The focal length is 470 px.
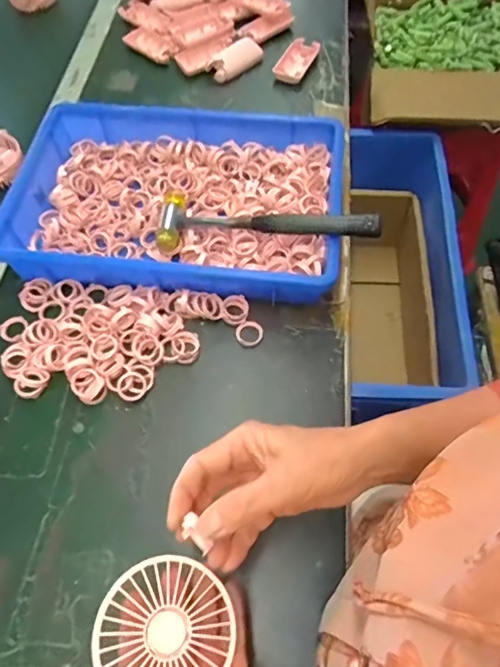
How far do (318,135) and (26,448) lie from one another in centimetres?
46.7

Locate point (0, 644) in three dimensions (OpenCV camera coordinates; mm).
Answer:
(-197, 246, 371)

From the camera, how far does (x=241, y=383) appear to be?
475 millimetres

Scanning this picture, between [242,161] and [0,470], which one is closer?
[0,470]

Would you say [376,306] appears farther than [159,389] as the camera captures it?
Yes

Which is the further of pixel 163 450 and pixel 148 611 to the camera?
pixel 163 450

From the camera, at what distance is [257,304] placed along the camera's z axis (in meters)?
0.50

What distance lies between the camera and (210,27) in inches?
28.76

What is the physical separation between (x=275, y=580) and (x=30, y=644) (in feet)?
0.66

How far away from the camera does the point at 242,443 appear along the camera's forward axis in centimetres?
32.8

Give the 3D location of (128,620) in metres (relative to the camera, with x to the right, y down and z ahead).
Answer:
(-0.076, 0.180, 0.293)

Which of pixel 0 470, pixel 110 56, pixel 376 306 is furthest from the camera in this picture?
pixel 376 306

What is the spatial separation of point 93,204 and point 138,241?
77mm

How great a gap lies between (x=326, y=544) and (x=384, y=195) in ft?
2.30

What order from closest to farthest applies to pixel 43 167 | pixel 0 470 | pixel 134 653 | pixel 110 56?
pixel 134 653 < pixel 0 470 < pixel 43 167 < pixel 110 56

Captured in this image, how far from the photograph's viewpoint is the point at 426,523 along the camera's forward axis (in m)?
0.26

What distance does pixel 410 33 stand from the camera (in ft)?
3.07

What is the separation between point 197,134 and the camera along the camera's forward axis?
0.60 metres

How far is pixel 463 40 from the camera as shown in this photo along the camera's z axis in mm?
922

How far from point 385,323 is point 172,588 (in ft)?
2.27

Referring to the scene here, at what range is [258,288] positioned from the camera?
484 mm

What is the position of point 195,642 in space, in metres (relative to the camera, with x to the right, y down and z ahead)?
(-0.034, 0.195, 0.296)

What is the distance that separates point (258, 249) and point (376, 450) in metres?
0.27
